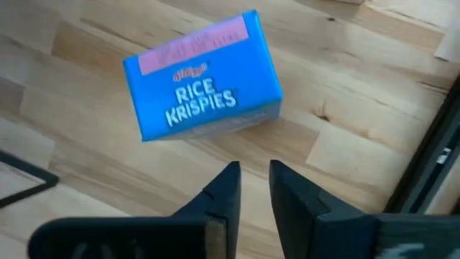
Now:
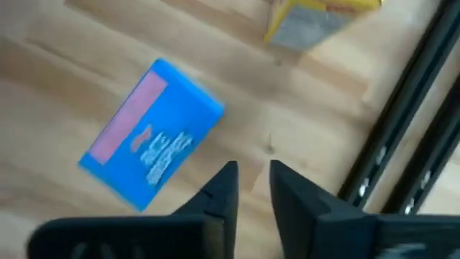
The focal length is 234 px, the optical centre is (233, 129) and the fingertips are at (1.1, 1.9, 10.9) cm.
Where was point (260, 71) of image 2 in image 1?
[312, 30]
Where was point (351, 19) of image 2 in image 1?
out of view
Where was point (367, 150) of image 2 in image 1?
[447, 113]
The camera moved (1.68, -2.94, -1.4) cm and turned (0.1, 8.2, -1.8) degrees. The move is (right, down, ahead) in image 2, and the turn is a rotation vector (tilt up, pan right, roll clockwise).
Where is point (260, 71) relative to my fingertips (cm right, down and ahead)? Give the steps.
Match in image 1: (312, 30)
Lens distortion: small
With the camera's turn undone = (312, 30) rotated by (-0.1, -8.2, 1.8) degrees = (279, 36)
Parallax in y = 36 - 71 = -35 px
Pixels from centre = 36 - 129 = -93 px
Depth = (focal length * move down - pixels from centre * move ahead) / parallax = (234 * (-2.94) - (-93) * (-1.4)) / (-35) = (-687.96 - 130.2) / (-35) = -818.16 / (-35) = 23.4 cm
Right of the camera = (x - centre x) * depth / focal length = (260 - 233) * 23.4 / 234 = 2.7 cm
Down from the camera = (y - centre y) * depth / focal length = (71 - 129) * 23.4 / 234 = -5.8 cm
From the fingertips = (right, down, depth) - fingertips = (2.7, -5.8, 23.4) - (1.1, 1.9, 10.9) = (1.6, -7.7, 12.5) cm
Would closing now pinch that exact spot? no
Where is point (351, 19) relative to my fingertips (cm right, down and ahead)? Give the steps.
Match in image 1: out of view, so can't triangulate
Estimated depth ≈ 14.0 cm
Right of the camera = (x - centre x) * depth / focal length = (351 - 233) * 14.0 / 234 = 7.1 cm
Down from the camera = (y - centre y) * depth / focal length = (19 - 129) * 14.0 / 234 = -6.6 cm
From the fingertips = (right, down, depth) - fingertips = (7.1, -6.6, 14.0) - (1.1, 1.9, 10.9) = (6.0, -8.5, 3.1) cm
Would closing now pinch that exact spot? no
